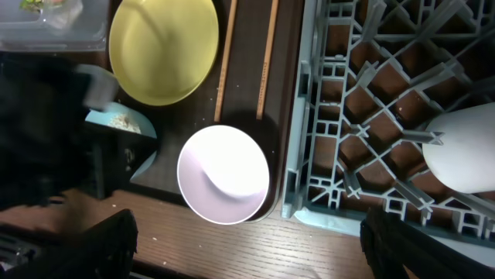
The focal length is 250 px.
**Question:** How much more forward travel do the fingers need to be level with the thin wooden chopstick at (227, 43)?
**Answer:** Approximately 28.8 cm.

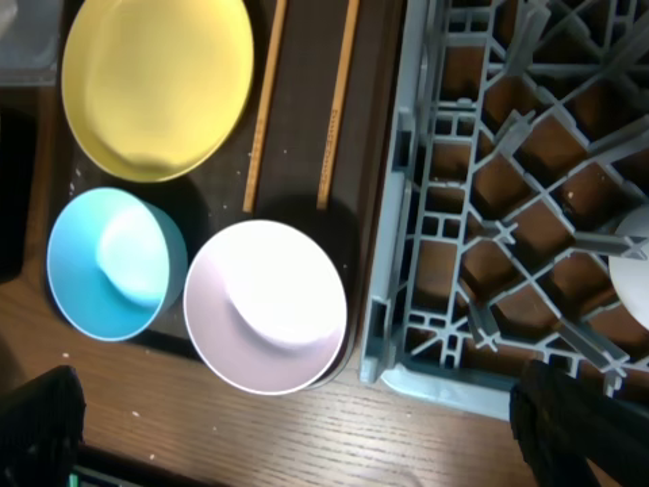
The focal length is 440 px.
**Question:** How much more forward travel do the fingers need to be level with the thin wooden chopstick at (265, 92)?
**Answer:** Approximately 28.4 cm.

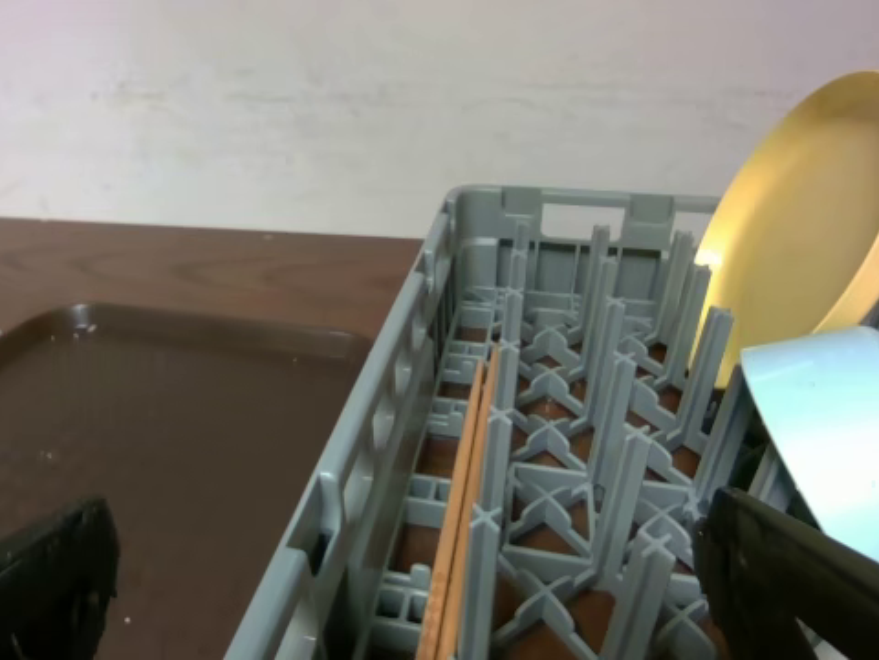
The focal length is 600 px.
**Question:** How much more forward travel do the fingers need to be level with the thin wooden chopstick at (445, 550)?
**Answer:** Approximately 13.0 cm.

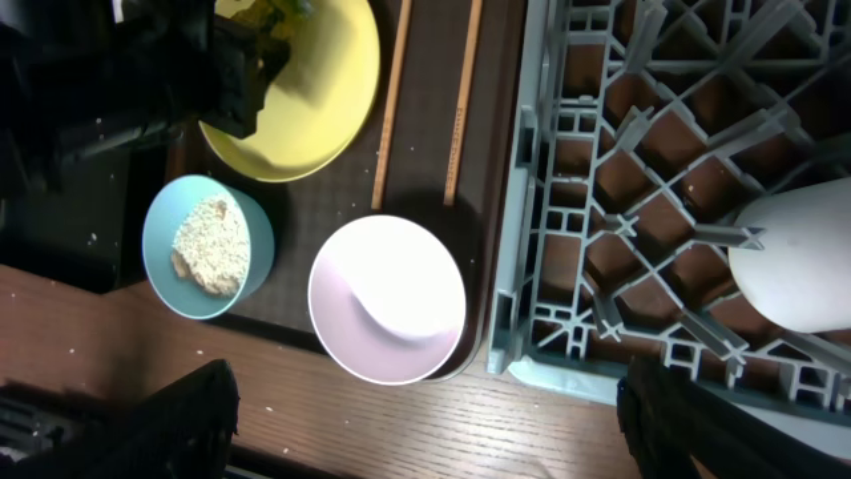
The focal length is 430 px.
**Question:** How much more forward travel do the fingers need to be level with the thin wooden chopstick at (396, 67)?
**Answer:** Approximately 29.2 cm.

